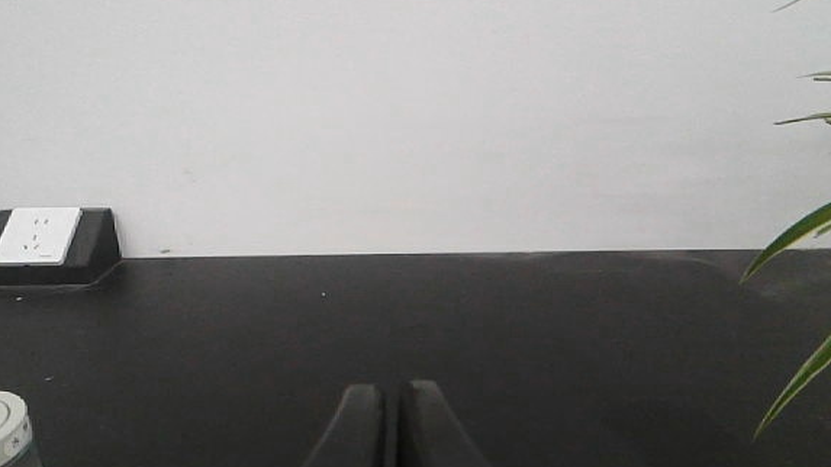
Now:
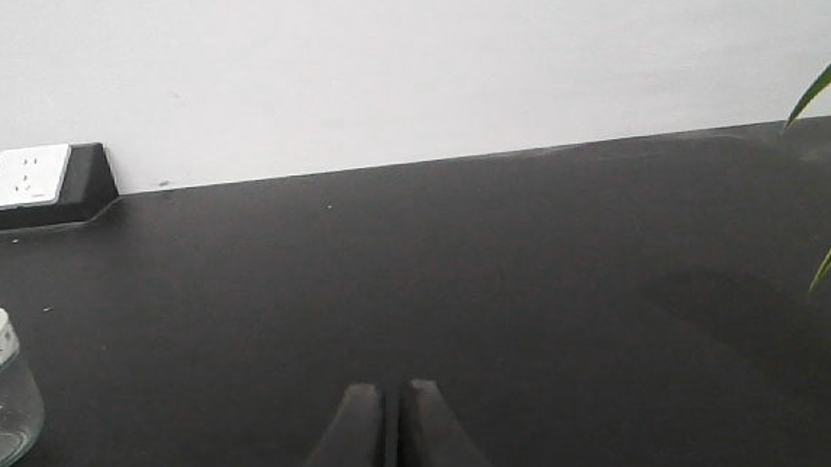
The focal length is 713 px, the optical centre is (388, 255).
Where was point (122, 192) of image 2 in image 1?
[125, 255]
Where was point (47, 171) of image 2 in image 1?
[56, 233]
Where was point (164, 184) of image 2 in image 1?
[166, 252]
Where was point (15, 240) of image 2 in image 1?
[18, 297]
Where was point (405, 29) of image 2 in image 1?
[409, 134]
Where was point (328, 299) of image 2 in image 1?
[317, 396]
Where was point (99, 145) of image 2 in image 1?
[108, 211]
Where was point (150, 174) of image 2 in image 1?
[153, 241]
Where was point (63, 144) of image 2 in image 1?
[74, 207]
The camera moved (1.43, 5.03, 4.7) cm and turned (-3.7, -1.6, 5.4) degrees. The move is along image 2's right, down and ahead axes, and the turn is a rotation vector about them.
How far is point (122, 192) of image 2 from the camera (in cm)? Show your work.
In image 1: (125, 255)
Lens distortion: small
With the camera's turn undone = (125, 255) rotated by (3.7, 1.6, -5.4) degrees = (146, 233)
Disparity in y = 233 - 192 = 41 px
Pixels from centre = 233 - 255 = -22 px
Depth = (focal length * move down - pixels from centre * move ahead) / disparity = (713 * 5.03 - (-22) * 4.7) / 41 = (3586.39 - (-103.4)) / 41 = 3689.79 / 41 = 90.0 cm
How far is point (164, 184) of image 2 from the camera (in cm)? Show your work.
In image 1: (166, 252)
Lens distortion: small
With the camera's turn undone = (166, 252) rotated by (3.7, 1.6, -5.4) degrees = (186, 226)
Disparity in y = 226 - 184 = 42 px
Pixels from centre = 226 - 255 = -29 px
Depth = (focal length * move down - pixels from centre * move ahead) / disparity = (713 * 5.03 - (-29) * 4.7) / 42 = (3586.39 - (-136.3)) / 42 = 3722.69 / 42 = 88.6 cm
